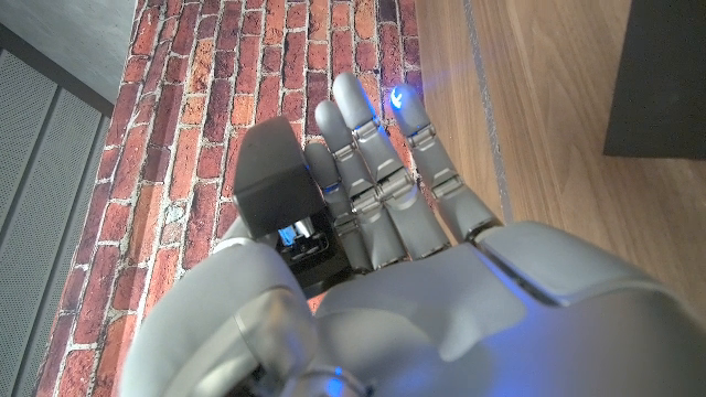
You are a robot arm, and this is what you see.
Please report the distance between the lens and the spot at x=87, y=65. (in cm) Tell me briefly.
111.1 centimetres.
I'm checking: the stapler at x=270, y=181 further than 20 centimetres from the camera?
no
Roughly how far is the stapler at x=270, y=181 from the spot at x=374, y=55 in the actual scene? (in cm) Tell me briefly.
roughly 72.9 centimetres
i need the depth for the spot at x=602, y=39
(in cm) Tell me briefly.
Somewhere near 17.9 centimetres.
